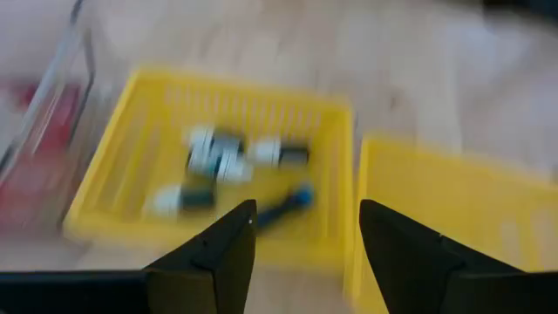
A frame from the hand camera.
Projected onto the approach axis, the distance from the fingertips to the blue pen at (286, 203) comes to 0.086 m.
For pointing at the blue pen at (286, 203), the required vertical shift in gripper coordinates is down.
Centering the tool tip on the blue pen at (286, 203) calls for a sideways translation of 0.007 m left.
